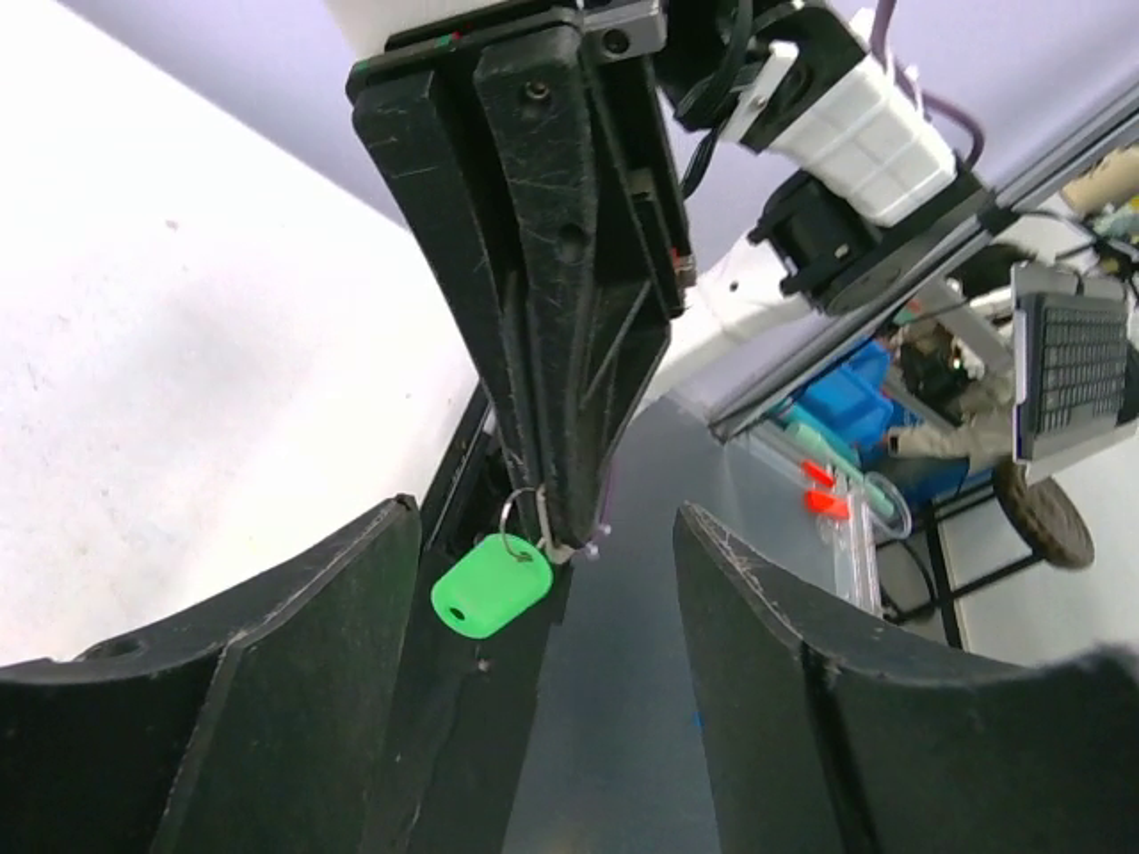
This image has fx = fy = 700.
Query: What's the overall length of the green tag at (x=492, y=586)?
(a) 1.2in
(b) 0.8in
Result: (a) 1.2in
